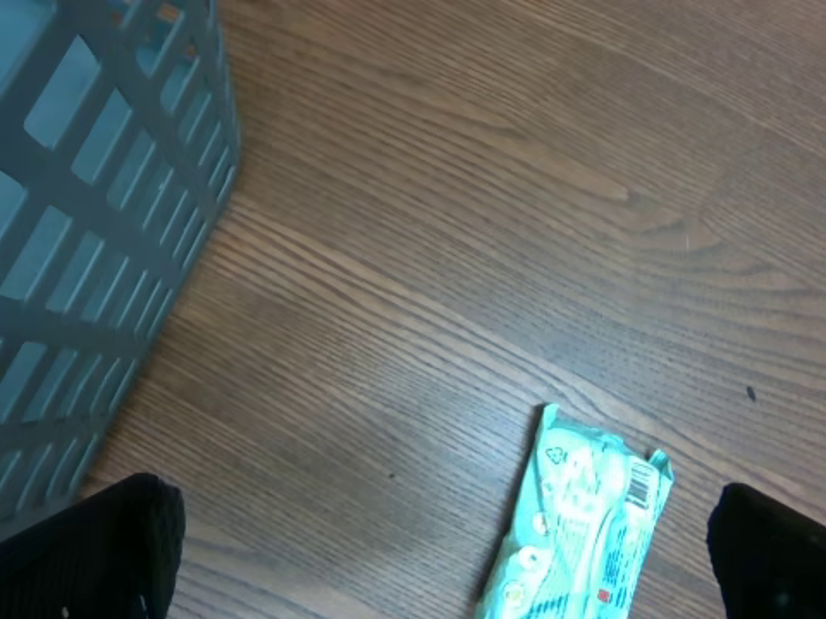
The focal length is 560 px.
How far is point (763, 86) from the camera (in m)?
0.38
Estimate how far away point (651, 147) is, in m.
0.36
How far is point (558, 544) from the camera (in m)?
0.28
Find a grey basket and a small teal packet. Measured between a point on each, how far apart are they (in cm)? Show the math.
Grey basket: pixel (64, 140), depth ≈ 14.2 cm
Small teal packet: pixel (592, 499), depth ≈ 29.1 cm
Gap in the image plane ≈ 22.6 cm
Depth gap = 29.1 - 14.2 = 14.9 cm
Distance = √(gap in the image plane² + depth gap²) = √(22.6² + 14.9²) = 27.1 cm
